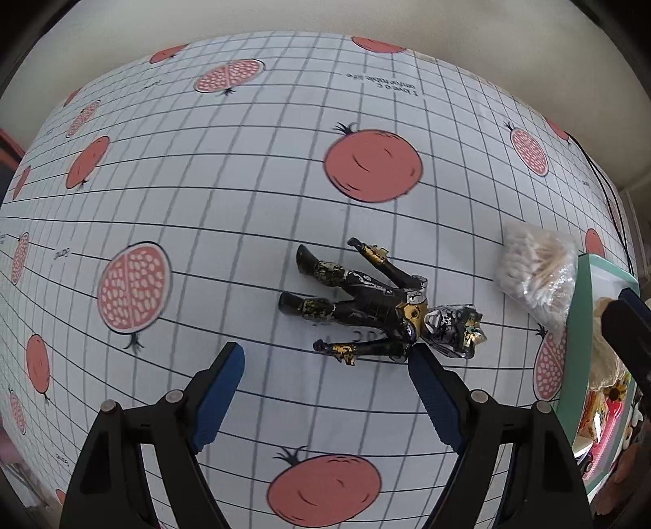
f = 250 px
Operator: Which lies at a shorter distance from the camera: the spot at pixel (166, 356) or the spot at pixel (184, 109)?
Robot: The spot at pixel (166, 356).
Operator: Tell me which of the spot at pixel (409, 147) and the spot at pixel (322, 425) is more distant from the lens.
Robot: The spot at pixel (409, 147).
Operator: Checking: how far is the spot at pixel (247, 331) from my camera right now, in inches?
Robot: 6 inches.
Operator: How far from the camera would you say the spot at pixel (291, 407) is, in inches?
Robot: 5 inches.
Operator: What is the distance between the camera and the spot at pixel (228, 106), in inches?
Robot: 7 inches.
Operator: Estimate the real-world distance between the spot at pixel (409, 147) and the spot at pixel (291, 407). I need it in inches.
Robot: 8 inches.
